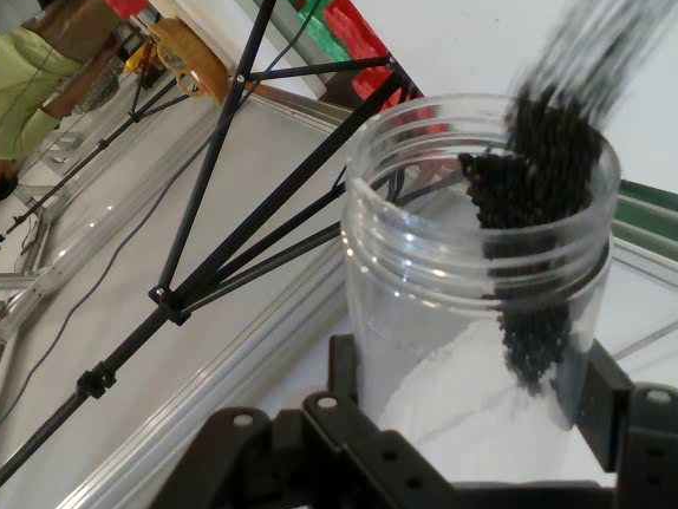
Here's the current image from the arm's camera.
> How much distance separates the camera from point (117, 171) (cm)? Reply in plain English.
The range from the camera to point (117, 171) is 367 cm.
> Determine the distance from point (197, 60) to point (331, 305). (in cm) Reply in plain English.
Measured in 3D, the distance from point (197, 60) to point (331, 305) is 103 cm.
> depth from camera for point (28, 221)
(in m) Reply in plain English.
From the viewpoint of this photo, point (28, 221) is 3.96 m away.
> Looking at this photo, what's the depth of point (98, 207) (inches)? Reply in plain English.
Point (98, 207) is at a depth of 132 in.
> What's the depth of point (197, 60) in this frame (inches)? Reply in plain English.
The distance from the camera to point (197, 60) is 75 in.
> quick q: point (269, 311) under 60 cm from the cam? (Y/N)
N.
